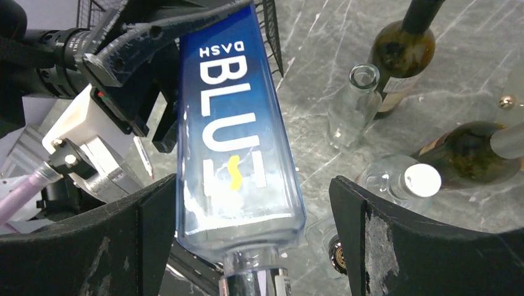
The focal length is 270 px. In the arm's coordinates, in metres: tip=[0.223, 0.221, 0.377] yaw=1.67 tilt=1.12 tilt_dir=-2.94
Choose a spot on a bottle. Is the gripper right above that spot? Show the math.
Bottle: at (403, 49)
Where the gripper would land: (256, 180)
Offset right in the image ≈ 0.138 m
Offset up in the image ≈ 0.171 m
Image right, in the arm's axes = (cos(yaw), sin(yaw)) = (cos(1.67), sin(1.67)) = (-0.099, 0.995)
Image up, in the arm's axes = (-sin(yaw), cos(yaw)) = (-0.995, -0.099)
Move = offset right * image right + offset up * image up = 0.138 * (-0.099, 0.995) + 0.171 * (-0.995, -0.099) = (-0.184, 0.120) m
New position = tip + move = (0.223, 0.221) + (-0.184, 0.120) = (0.039, 0.341) m
Distance to move = sqrt((-0.184)^2 + 0.120^2) = 0.220 m
Lined up (within 0.02 m)? 0.220 >= 0.02, so no
